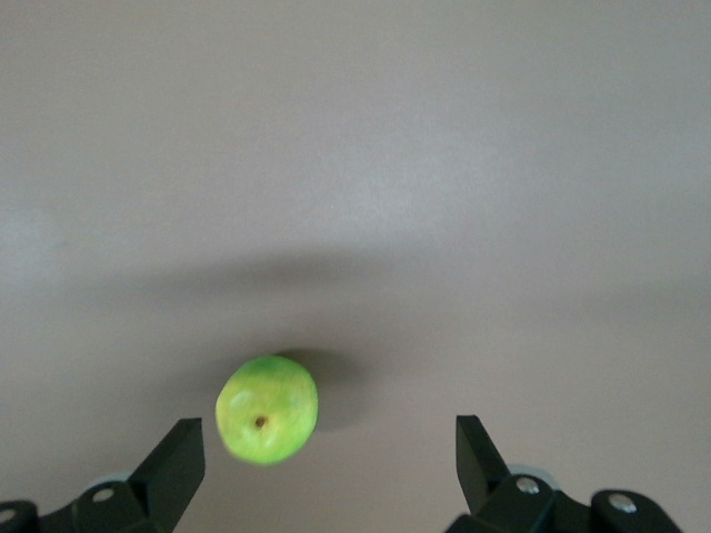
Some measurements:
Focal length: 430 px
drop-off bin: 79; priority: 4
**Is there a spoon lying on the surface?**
No

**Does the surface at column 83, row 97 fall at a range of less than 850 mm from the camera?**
Yes.

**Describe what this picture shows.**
A green apple rests on a plain pale grey surface, with two black gripper fingers reaching in from the bottom corners.

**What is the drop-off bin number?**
79

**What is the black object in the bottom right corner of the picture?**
A gripper finger

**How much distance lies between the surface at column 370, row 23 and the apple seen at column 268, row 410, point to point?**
323 mm.

